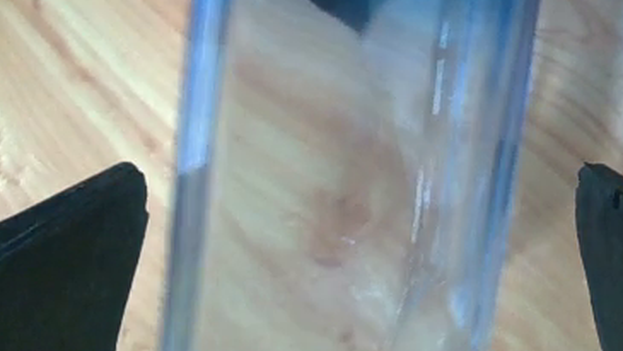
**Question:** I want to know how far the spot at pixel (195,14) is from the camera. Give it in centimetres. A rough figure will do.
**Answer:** 12 centimetres

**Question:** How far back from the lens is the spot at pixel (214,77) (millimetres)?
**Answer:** 123 millimetres

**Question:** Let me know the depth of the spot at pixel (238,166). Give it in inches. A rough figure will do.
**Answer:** 5 inches

